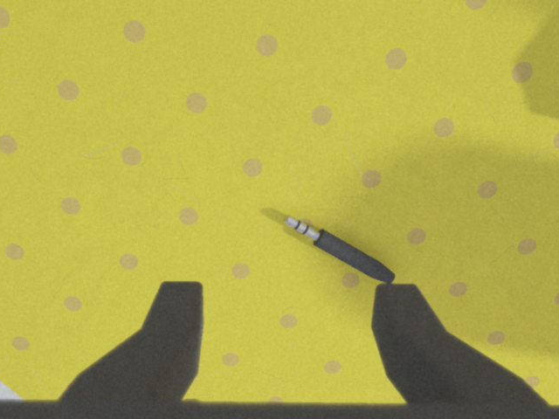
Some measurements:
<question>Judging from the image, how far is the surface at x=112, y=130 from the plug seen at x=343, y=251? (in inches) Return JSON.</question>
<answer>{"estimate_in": 3.6}</answer>
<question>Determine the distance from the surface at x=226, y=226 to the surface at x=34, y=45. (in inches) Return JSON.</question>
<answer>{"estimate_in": 3.4}</answer>
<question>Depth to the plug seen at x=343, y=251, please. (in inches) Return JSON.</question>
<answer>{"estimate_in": 8.6}</answer>
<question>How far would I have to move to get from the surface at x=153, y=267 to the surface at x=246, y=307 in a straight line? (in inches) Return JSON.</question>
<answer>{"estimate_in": 1.5}</answer>
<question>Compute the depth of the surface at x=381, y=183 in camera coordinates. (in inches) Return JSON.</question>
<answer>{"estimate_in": 8.5}</answer>
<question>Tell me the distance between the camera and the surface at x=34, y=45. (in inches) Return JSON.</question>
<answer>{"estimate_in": 7.4}</answer>
